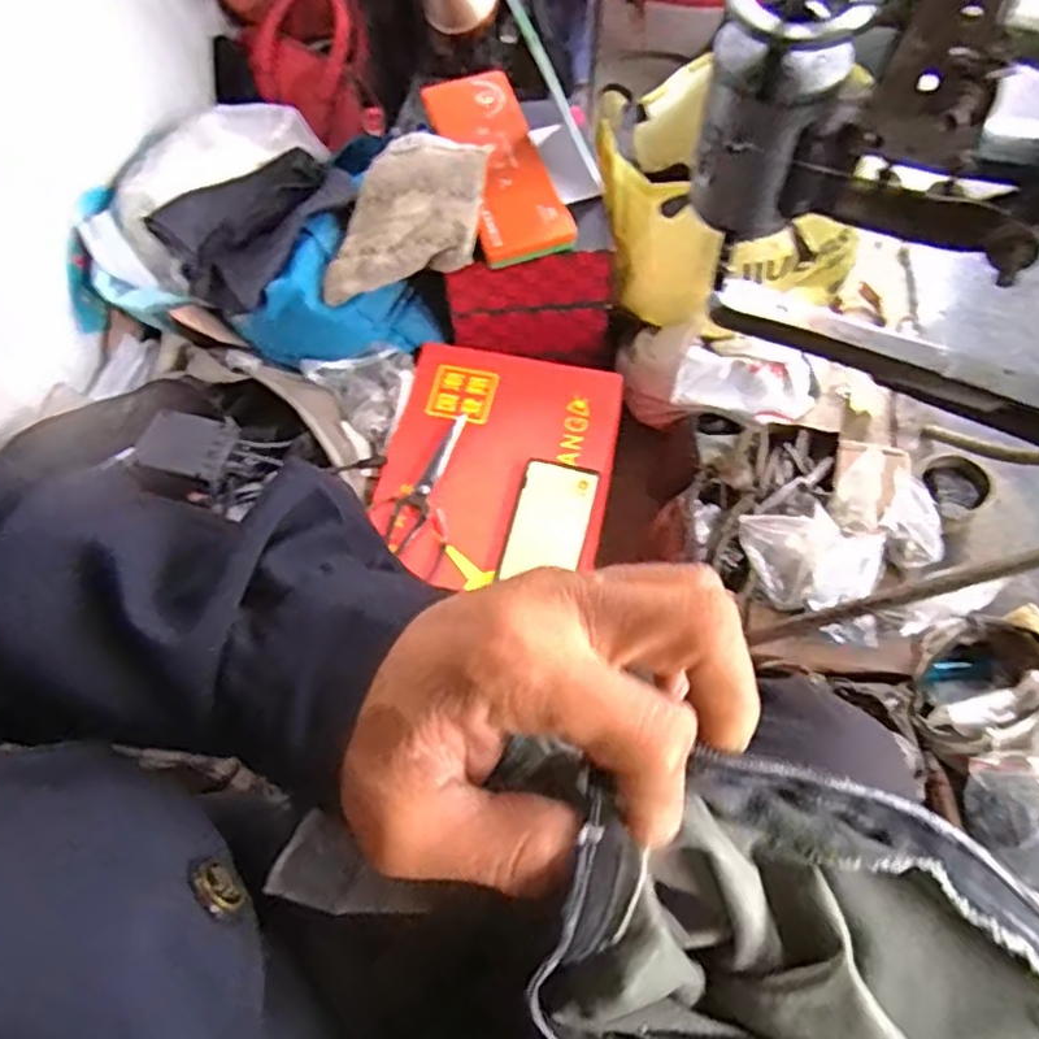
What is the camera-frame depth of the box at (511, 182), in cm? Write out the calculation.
Opposite edges: (465, 77), (539, 258)
Physical size across the line of sight ~ 18.8 cm
Size in the image = sqrt((539 - 465)**2 + (258 - 77)**2) = 196 px
Focal length ~ 770 px
Depth = focal length * physical size / size in the image = 770 * 18.8 / 196 = 73.9 cm
